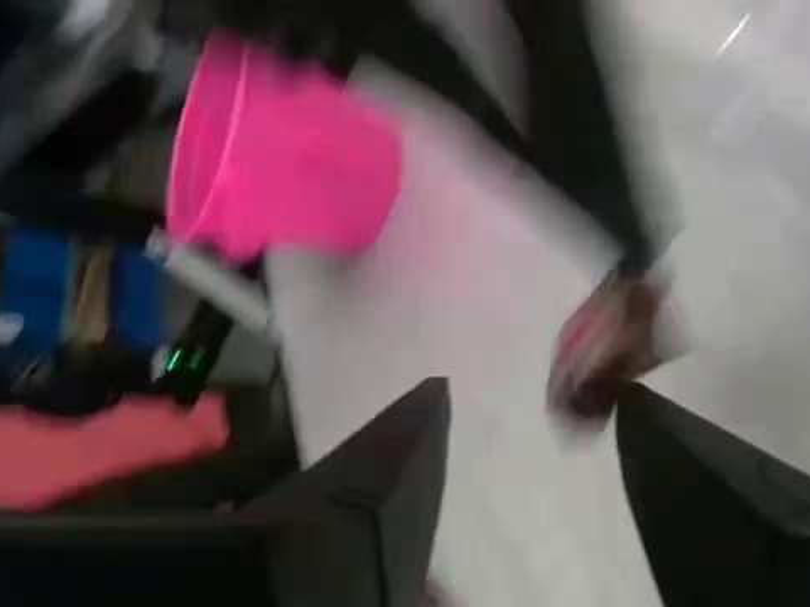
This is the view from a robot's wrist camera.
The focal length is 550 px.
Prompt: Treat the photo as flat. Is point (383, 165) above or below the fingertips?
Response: above

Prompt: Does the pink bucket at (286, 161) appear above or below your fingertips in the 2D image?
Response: above

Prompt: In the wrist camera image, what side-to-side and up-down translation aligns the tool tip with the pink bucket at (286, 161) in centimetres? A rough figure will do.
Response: 13 cm left, 2 cm up

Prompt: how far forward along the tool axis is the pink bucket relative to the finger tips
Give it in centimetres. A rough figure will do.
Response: 23 cm

